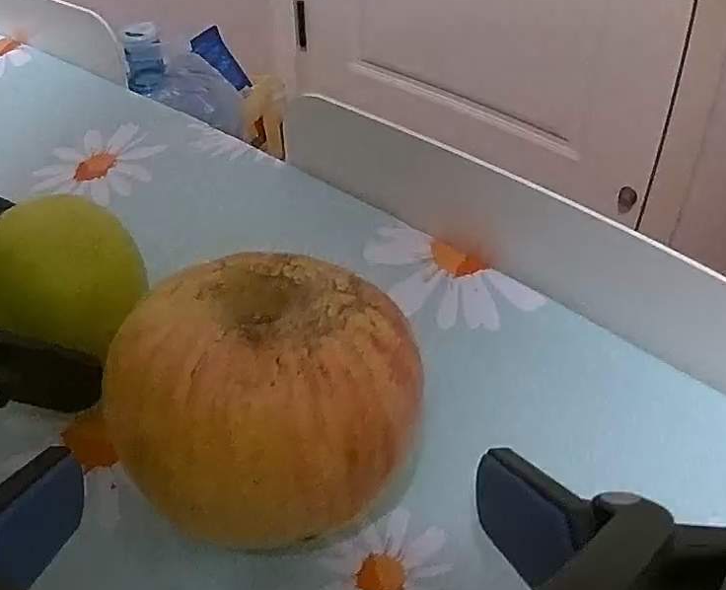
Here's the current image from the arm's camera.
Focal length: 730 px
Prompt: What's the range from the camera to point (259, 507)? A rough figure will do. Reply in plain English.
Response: The distance between the camera and point (259, 507) comes out to 14 centimetres.

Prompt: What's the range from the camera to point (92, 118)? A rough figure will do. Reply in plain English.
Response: The distance between the camera and point (92, 118) comes out to 31 centimetres.

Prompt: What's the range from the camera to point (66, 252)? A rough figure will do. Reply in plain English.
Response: The distance between the camera and point (66, 252) comes out to 19 centimetres.

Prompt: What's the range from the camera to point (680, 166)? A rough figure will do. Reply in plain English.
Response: The distance between the camera and point (680, 166) comes out to 112 centimetres.

